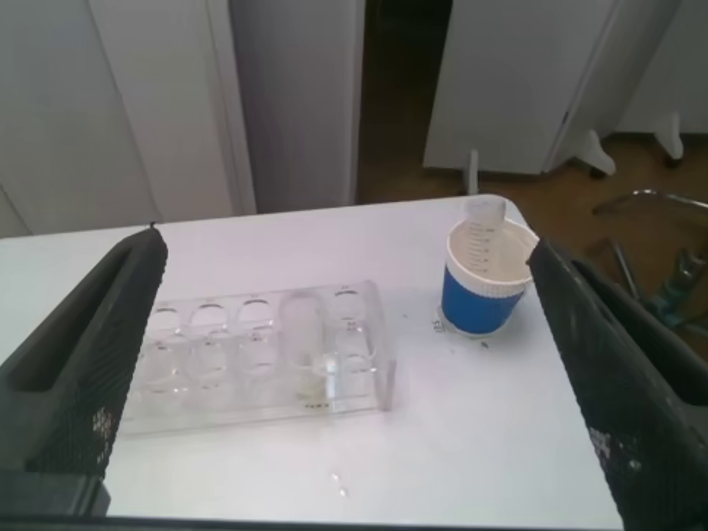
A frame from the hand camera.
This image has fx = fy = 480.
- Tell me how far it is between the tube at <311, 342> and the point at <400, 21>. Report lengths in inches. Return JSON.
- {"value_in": 97.7}
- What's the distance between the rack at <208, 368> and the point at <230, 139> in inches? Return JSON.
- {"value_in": 27.7}
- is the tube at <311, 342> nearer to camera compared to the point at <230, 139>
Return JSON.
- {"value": true}
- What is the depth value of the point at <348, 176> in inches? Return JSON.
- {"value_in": 48.3}
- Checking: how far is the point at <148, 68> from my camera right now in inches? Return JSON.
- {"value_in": 38.4}
